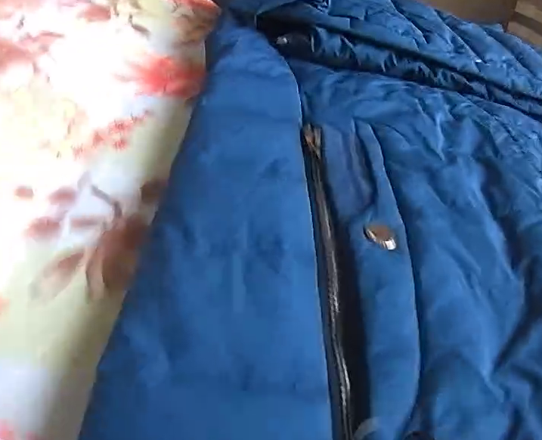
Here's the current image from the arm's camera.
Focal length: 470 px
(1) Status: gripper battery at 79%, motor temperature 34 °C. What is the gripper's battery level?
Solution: 79%
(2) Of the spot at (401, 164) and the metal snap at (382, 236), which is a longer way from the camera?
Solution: The spot at (401, 164).
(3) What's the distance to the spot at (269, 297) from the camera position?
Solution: About 13.9 cm.
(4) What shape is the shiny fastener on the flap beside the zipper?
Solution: The shiny fastener is round.
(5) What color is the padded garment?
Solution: The padded garment is blue.
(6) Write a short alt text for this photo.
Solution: Puffy coat lying on floral fabric
